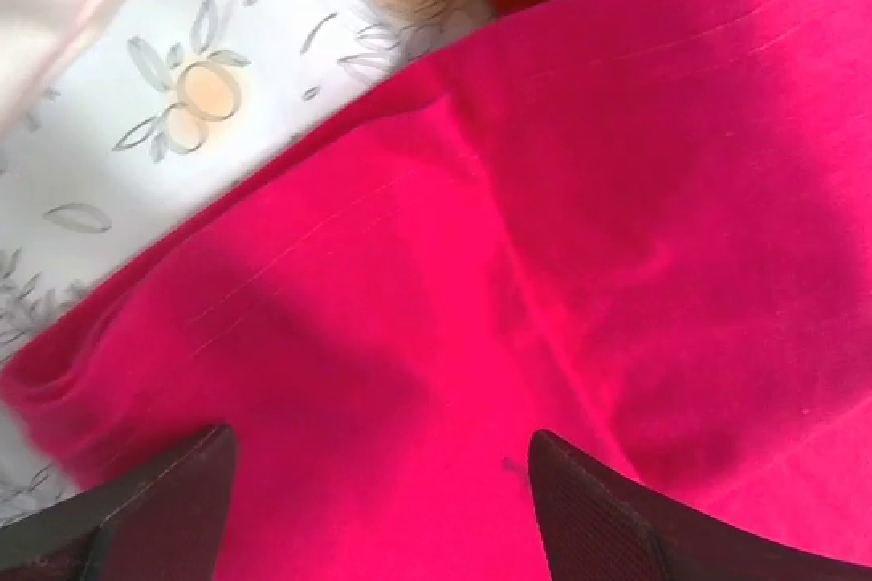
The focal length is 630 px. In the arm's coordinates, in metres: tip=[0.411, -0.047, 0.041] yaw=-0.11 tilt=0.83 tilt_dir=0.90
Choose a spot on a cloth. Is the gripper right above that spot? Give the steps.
Cloth: at (421, 296)
Where the gripper would land: (335, 419)
Gap right in the picture ≈ 0.023 m
Gap up in the picture ≈ 0.033 m
Picture right, in the arm's axes = (cos(yaw), sin(yaw)) = (cos(-0.11), sin(-0.11)) = (0.994, -0.110)
Picture up, in the arm's axes = (-sin(yaw), cos(yaw)) = (0.110, 0.994)
Move = gap right × picture right + gap up × picture up = 0.023 × (0.994, -0.110) + 0.033 × (0.110, 0.994) = (0.026, 0.030) m
New position = tip + move = (0.411, -0.047) + (0.026, 0.030) = (0.437, -0.017) m
Distance to move = √(0.026² + 0.030²) = 0.040 m
Lined up (within 0.02 m)? 0.040 ≥ 0.02, so no
